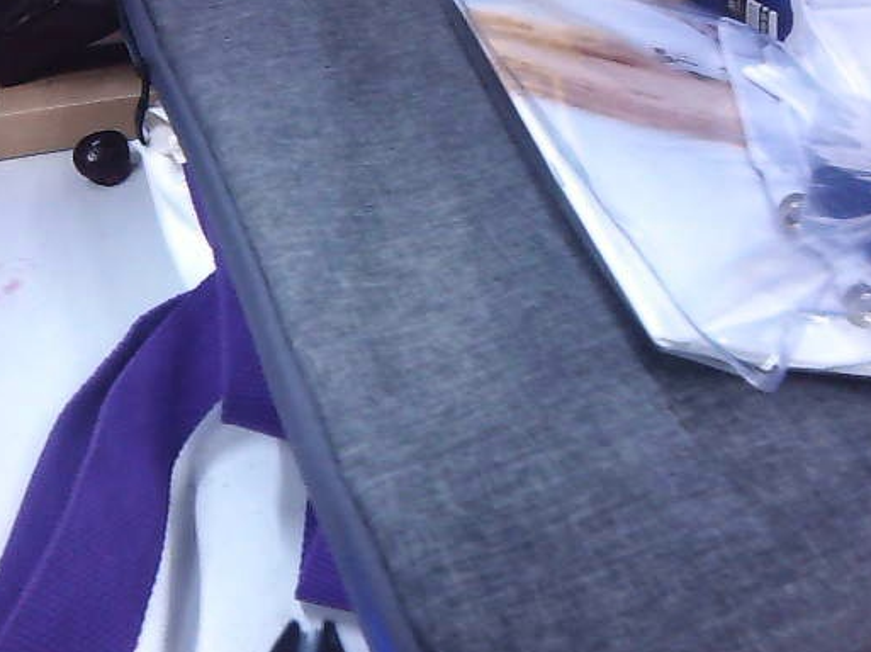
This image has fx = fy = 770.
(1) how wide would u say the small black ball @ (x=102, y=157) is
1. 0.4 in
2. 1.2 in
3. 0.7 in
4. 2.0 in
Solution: 2. 1.2 in
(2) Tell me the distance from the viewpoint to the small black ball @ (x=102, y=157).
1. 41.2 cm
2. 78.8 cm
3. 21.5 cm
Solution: 1. 41.2 cm
